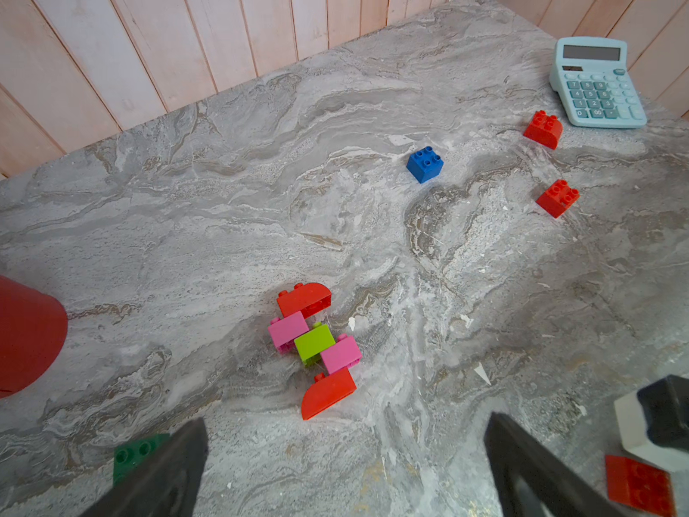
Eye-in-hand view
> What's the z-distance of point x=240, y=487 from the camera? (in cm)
22.6 centimeters.
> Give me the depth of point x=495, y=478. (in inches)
3.5 inches.
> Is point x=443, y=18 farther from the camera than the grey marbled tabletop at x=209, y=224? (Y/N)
Y.
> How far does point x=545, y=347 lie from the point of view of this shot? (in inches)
11.2 inches.
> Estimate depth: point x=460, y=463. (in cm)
23.9 centimeters.
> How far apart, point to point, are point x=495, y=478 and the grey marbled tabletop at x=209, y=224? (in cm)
33.0 centimeters.
